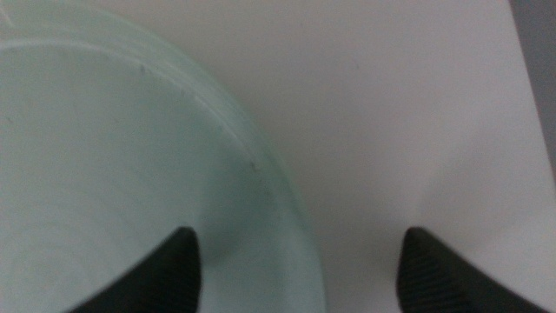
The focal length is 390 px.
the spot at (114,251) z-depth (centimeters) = 13.0
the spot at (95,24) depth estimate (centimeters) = 12.3
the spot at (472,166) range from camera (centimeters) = 12.0
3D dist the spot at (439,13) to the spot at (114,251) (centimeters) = 12.6
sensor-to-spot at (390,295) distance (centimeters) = 12.6
